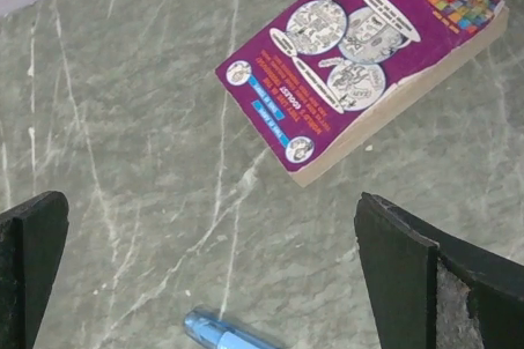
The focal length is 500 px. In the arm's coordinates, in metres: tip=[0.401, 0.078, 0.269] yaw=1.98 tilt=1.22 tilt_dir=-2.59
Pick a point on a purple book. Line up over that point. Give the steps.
Purple book: pixel (396, 8)
Spot straight below the gripper: (352, 266)
Error right in the picture ~ 0.053 m
Error up in the picture ~ 0.193 m
Picture right, in the arm's axes = (cos(yaw), sin(yaw)) = (cos(1.98), sin(1.98)) = (-0.398, 0.917)
Picture up, in the arm's axes = (-sin(yaw), cos(yaw)) = (-0.917, -0.398)
Move = error right * picture right + error up * picture up = 0.053 * (-0.398, 0.917) + 0.193 * (-0.917, -0.398) = (-0.198, -0.028) m
Target = tip + move = (0.401, 0.078) + (-0.198, -0.028) = (0.203, 0.050) m
Distance to move = sqrt((-0.198)**2 + (-0.028)**2) = 0.200 m
Lined up before moving (within 0.02 m)? 0.200 >= 0.02, so no
